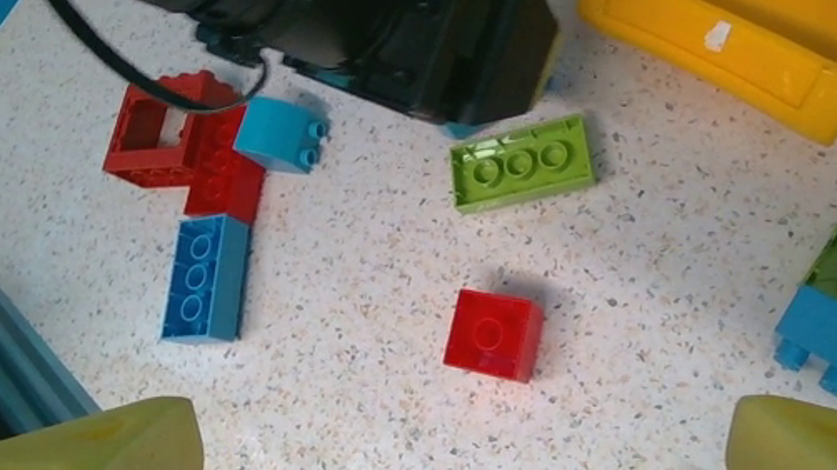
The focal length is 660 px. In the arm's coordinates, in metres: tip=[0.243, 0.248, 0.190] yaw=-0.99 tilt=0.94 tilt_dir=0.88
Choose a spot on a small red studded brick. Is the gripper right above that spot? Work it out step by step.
Small red studded brick: at (494, 334)
Going straight down, the gripper lands at: (641, 458)
Gap right in the image: about -0.049 m
Gap up in the image: about 0.046 m
Image right, in the arm's axes = (cos(yaw), sin(yaw)) = (cos(-0.99), sin(-0.99)) = (0.549, -0.836)
Image up, in the arm's axes = (-sin(yaw), cos(yaw)) = (0.836, 0.549)
Move = gap right * image right + gap up * image up = -0.049 * (0.549, -0.836) + 0.046 * (0.836, 0.549) = (0.012, 0.066) m
Goal = tip + move = (0.243, 0.248) + (0.012, 0.066) = (0.255, 0.314) m
Distance to move = sqrt(0.012^2 + 0.066^2) = 0.067 m
Lined up (within 0.02 m)? 0.067 >= 0.02, so no
